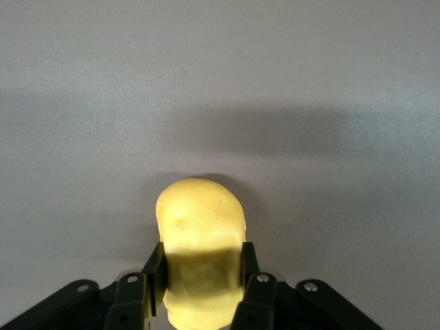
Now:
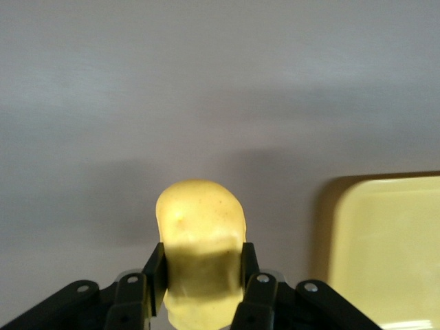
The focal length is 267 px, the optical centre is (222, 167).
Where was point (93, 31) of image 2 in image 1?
[411, 59]
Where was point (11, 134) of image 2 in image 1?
[245, 192]
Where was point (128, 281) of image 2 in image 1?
on the gripper
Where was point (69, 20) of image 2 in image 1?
[382, 40]
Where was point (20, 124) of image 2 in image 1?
[262, 180]
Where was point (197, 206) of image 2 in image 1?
moved
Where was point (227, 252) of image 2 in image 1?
moved
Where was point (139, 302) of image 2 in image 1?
on the gripper
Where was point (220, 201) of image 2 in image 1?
moved
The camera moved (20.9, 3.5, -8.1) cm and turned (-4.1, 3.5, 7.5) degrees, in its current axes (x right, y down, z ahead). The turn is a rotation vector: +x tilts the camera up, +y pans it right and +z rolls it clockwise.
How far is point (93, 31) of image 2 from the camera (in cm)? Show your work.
Same point in image 1: (411, 59)
Lens distortion: small
Without the rotation = (411, 59) rotated by (4.1, -3.5, -7.5) degrees = (377, 18)
Parallax in x = 377 - 93 = 284 px
Pixels from centre = 377 - 222 = 155 px
Depth = (focal length · move right - pixels from centre · move ahead) / parallax = (267 · 20.9 - 155 · (-8.1)) / 284 = (5580.3 - (-1255.5)) / 284 = 6835.8 / 284 = 24.1 cm
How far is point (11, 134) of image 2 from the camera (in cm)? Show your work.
Same point in image 1: (245, 192)
Lens distortion: small
Without the rotation = (245, 192) rotated by (4.1, -3.5, -7.5) degrees = (230, 171)
Parallax in x = 230 - 11 = 219 px
Pixels from centre = 230 - 222 = 8 px
Depth = (focal length · move right - pixels from centre · move ahead) / parallax = (267 · 20.9 - 8 · (-8.1)) / 219 = (5580.3 - (-64.8)) / 219 = 5645.1 / 219 = 25.8 cm
